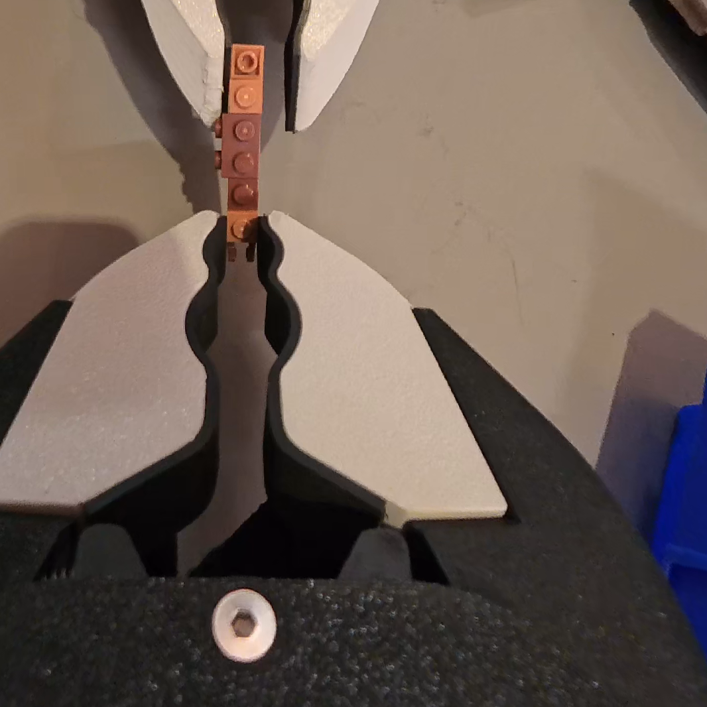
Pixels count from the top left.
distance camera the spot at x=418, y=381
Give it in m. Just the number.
0.087
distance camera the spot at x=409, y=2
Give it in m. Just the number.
0.211
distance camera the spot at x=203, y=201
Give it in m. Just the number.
0.173
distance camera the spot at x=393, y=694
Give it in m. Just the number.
0.054
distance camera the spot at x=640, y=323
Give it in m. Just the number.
0.234
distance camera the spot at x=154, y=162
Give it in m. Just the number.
0.167
